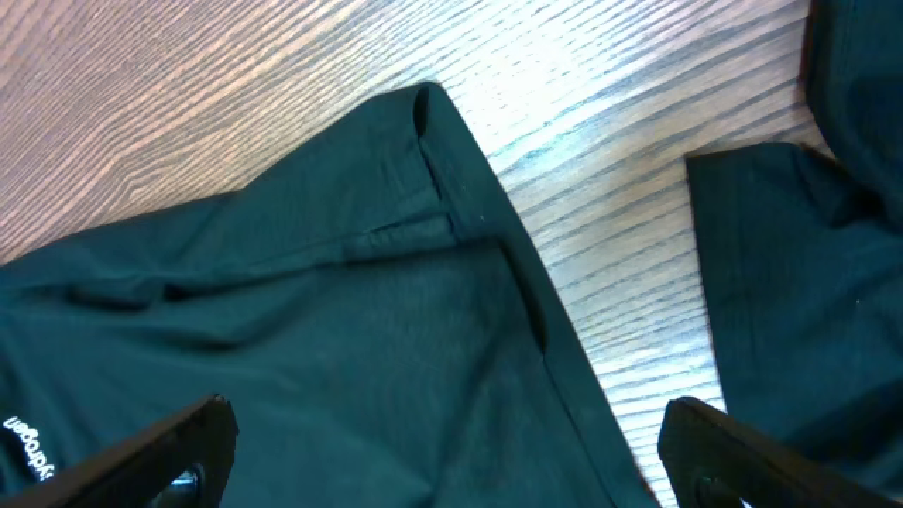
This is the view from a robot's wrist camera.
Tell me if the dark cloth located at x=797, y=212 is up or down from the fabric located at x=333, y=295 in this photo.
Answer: Up
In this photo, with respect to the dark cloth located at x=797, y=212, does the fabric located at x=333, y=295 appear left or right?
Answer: Left
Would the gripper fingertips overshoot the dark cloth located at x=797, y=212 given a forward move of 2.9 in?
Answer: No
